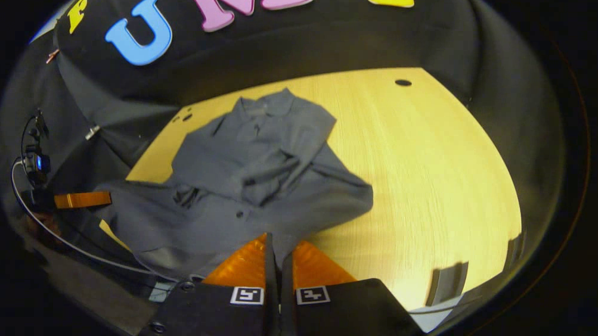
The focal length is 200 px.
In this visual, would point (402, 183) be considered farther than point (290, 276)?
Yes

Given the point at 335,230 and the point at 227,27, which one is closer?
the point at 335,230

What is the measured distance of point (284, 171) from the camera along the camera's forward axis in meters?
0.31

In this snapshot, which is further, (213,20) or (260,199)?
(213,20)

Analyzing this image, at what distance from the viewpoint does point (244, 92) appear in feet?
2.25

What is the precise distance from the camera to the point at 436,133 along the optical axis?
0.33 m

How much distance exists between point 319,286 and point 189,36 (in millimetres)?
733

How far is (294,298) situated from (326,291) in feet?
0.05

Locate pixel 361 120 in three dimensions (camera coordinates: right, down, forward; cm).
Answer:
(14.9, -12.4, 42.1)

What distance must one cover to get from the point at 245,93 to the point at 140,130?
64.6 cm

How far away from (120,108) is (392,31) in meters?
1.23

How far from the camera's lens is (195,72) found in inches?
22.19

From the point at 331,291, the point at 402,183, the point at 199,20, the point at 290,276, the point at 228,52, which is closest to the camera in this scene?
the point at 331,291

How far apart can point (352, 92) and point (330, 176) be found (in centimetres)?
35.2

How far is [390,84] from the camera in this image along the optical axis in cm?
49.5

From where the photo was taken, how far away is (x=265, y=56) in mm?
537

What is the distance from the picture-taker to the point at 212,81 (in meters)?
0.63

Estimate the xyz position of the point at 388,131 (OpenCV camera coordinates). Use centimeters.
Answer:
(19.4, -8.3, 37.3)

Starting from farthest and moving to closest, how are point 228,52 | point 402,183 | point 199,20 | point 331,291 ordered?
point 228,52 > point 199,20 > point 402,183 > point 331,291

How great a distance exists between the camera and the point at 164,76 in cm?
54.7

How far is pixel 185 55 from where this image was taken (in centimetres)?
47.6

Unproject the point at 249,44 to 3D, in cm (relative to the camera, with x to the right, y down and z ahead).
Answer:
(-14.5, -44.9, 47.7)

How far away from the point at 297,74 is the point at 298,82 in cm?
3.6
